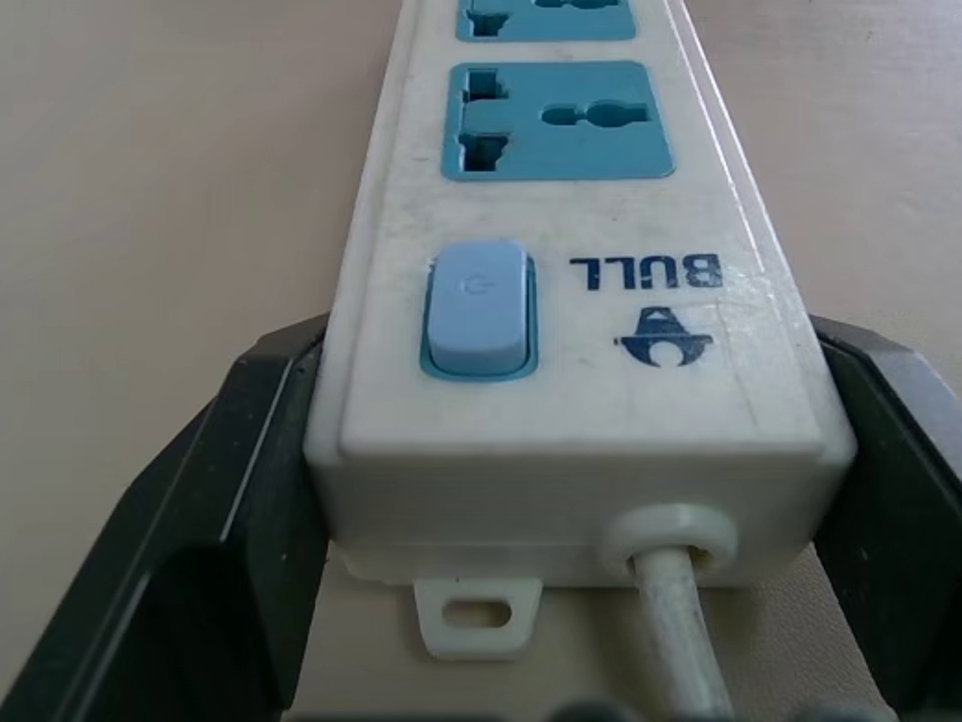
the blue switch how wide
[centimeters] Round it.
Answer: 1 cm.
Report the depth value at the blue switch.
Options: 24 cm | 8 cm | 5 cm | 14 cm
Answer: 8 cm
